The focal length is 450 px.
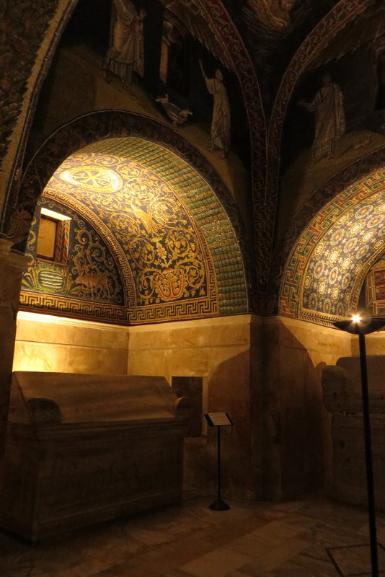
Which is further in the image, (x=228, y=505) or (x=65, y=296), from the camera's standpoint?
(x=65, y=296)

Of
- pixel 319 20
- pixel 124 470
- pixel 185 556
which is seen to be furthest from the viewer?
pixel 319 20

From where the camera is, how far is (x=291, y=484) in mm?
6328

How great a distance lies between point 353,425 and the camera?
600 cm

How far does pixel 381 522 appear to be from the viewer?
5.26 meters

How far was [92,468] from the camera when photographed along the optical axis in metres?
4.70

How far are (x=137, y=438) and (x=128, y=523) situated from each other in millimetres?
870

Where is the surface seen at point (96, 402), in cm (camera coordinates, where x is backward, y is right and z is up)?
(-506, -107, -127)

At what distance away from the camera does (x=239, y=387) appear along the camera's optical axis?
6.36 m

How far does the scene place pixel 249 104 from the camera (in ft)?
21.9

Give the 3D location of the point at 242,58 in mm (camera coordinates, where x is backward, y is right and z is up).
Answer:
(-6500, 718, 3302)

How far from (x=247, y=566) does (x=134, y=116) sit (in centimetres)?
475

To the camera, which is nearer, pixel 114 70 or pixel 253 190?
pixel 114 70

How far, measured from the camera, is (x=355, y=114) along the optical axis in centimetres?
636

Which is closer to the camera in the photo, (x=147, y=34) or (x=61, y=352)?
(x=147, y=34)

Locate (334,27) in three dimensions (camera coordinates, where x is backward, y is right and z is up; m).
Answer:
(-6.32, 1.98, 3.64)

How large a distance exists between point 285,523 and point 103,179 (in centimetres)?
496

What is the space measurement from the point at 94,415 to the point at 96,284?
3.11m

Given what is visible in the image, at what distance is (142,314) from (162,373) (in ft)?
3.59

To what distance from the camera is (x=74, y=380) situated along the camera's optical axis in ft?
16.9

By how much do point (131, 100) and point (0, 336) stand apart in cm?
308

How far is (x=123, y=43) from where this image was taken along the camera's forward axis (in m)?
5.18

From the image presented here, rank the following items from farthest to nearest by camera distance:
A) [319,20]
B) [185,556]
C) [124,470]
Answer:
[319,20] → [124,470] → [185,556]
